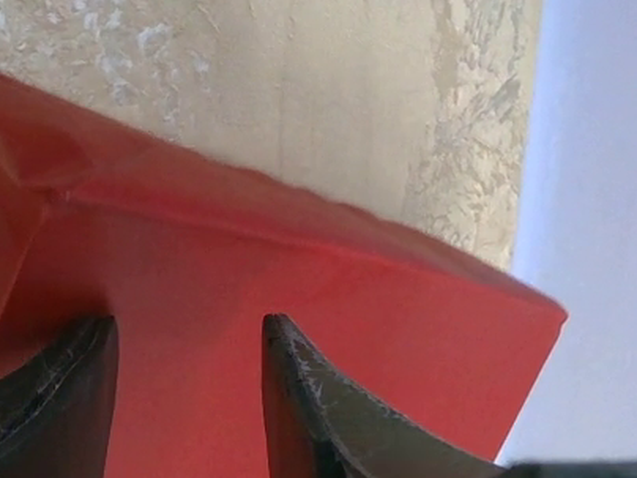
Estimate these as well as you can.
How far is point 96,346 located from point 448,183? Use centimetres. A rough figure will do.
=> 26
How far is point 424,357 located from point 109,125? Use centimetres. A rough figure will do.
=> 13
How far is point 369,100 located from point 363,407? Use centimetres. A rough figure will do.
=> 20
For this image, determine the depth of point 448,183. Use centimetres. A rough figure will do.
=> 35
